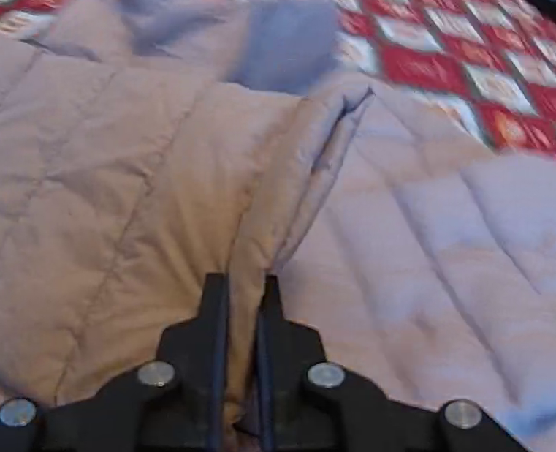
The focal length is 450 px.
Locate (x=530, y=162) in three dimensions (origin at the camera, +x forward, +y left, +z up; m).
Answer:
(0.254, -0.163, 0.036)

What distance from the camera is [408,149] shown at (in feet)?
1.00

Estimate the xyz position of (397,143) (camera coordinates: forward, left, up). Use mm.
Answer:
(307, -86, 57)

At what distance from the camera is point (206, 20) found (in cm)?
37.1

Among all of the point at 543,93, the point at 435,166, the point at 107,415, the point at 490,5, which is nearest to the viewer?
the point at 107,415

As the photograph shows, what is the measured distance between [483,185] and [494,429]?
0.21 m

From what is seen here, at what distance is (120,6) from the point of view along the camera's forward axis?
310 mm

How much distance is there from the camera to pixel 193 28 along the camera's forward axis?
367mm

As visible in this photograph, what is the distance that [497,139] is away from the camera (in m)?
0.37

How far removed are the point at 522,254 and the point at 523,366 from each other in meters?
0.07

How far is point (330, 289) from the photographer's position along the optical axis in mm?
199

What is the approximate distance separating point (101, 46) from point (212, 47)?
11.3 cm

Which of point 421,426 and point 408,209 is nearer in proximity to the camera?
point 421,426

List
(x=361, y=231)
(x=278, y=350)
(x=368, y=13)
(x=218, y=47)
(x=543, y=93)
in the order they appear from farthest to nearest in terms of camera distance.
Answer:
(x=368, y=13)
(x=543, y=93)
(x=218, y=47)
(x=361, y=231)
(x=278, y=350)

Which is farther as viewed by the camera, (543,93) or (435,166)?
(543,93)

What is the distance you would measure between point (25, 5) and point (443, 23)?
1.898 feet

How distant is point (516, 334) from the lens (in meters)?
0.18

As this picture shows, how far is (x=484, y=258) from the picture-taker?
0.21 m

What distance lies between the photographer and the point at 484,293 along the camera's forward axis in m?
0.20

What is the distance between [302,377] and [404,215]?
0.590ft

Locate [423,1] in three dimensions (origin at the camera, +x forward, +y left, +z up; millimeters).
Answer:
(629, -243, 352)

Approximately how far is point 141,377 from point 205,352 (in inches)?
0.55

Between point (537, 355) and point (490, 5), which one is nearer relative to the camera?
point (537, 355)
